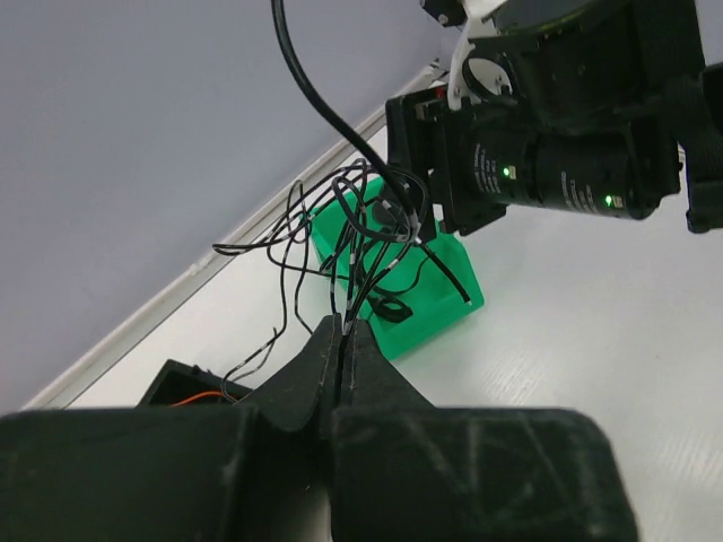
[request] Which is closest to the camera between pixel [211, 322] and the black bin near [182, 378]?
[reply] black bin near [182, 378]
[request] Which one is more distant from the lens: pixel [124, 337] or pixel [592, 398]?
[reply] pixel [124, 337]
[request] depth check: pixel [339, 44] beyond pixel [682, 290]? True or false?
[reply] true
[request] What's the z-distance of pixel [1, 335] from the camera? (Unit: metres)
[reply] 0.436
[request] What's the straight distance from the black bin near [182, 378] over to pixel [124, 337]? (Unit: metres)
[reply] 0.189
